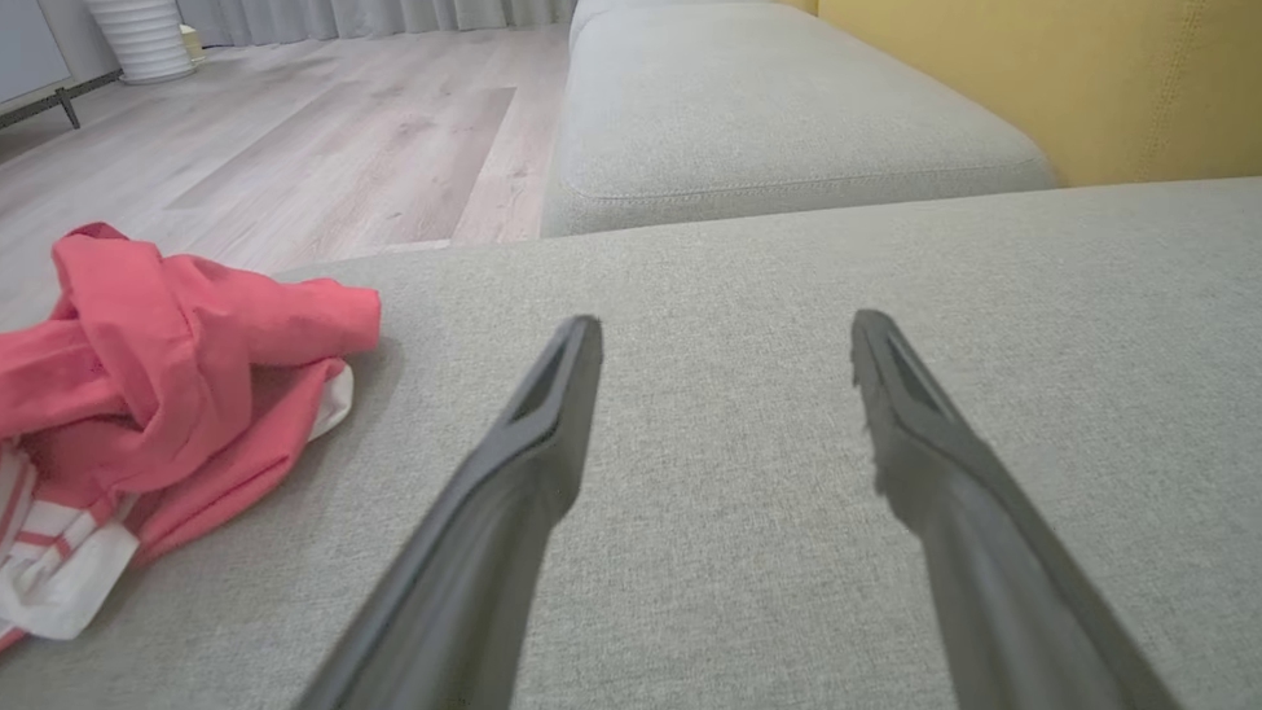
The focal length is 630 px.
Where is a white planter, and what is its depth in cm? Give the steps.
Pixel: (137, 14)
Edges: (109, 42), (179, 22)
Span in the image = sqrt((179 - 109)**2 + (42 - 22)**2) = 73 px
Real span ~ 28.5 cm
Depth = focal length * real span / span in the image = 630 * 28.5 / 73 = 246.0 cm
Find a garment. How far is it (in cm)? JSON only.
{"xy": [104, 426], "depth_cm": 20.8}
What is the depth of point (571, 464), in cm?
8.4
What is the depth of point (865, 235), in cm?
43.9
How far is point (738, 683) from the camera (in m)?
0.19
